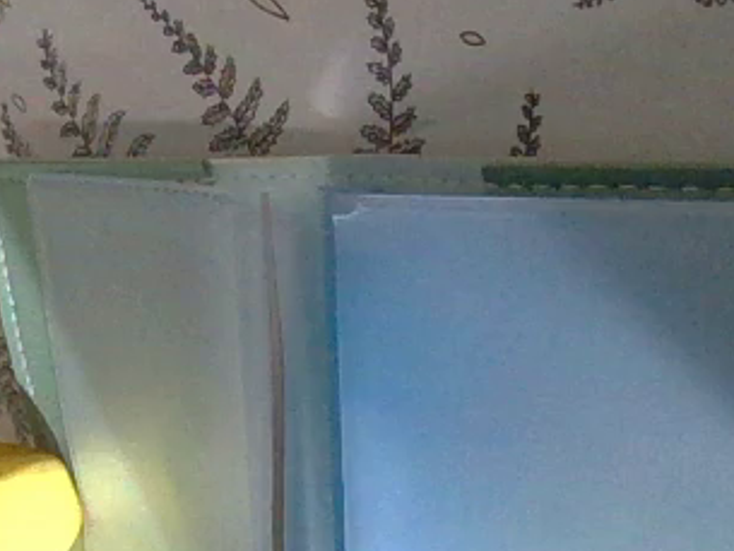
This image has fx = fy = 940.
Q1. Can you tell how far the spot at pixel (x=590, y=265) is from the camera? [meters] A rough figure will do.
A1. 0.10 meters

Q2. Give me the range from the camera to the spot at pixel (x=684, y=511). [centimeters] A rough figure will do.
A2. 10 centimeters

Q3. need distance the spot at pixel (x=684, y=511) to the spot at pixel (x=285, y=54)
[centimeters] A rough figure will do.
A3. 8 centimeters

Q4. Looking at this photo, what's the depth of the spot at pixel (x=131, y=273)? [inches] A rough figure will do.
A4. 6 inches

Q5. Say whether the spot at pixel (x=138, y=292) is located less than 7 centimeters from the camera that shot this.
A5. nope

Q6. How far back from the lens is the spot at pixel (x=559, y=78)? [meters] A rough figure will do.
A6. 0.11 meters

